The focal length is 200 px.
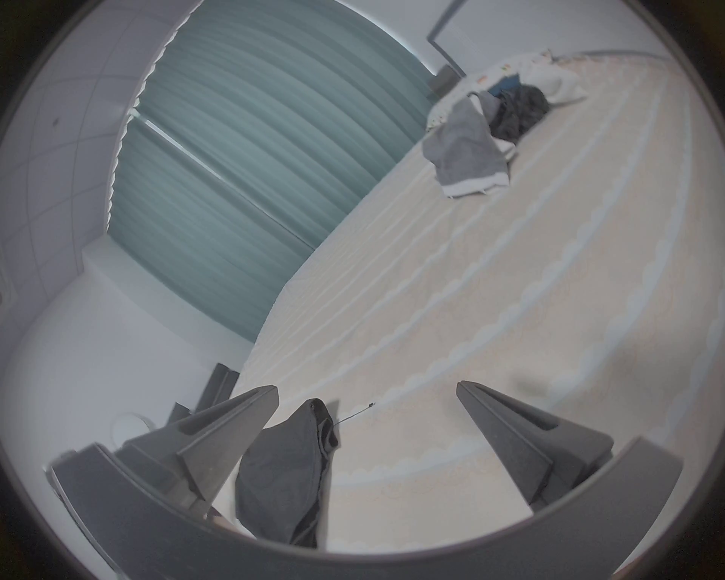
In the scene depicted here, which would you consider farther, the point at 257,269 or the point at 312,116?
the point at 257,269

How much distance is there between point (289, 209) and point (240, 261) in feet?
2.441

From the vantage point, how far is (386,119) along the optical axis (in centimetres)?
113.0

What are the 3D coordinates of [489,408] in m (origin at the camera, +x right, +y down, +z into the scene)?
(0.050, 0.046, 0.062)

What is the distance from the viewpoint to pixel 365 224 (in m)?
0.691

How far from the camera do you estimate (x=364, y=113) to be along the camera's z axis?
3.611 ft

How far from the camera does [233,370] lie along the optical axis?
197.1 centimetres

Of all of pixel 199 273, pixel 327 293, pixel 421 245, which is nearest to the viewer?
pixel 421 245

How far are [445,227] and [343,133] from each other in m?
1.377

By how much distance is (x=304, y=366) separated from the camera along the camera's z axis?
1.307 feet

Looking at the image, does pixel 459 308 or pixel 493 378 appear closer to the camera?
pixel 493 378

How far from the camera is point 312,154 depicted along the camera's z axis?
1.254 meters

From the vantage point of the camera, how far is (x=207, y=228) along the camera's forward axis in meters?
1.496

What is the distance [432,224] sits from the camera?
1.112 feet

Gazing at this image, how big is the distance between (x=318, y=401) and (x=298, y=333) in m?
0.331

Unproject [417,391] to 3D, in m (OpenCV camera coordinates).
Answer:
(0.055, 0.100, 0.180)

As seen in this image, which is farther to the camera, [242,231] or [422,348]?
[242,231]

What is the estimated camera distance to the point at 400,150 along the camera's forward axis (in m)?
1.261

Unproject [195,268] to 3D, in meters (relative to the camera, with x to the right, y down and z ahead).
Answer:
(-1.793, -0.240, 1.712)

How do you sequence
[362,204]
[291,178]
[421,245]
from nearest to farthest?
[421,245] < [362,204] < [291,178]

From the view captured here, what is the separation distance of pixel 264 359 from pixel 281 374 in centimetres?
28.5

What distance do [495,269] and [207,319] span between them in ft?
9.241

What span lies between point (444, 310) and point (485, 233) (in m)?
0.118
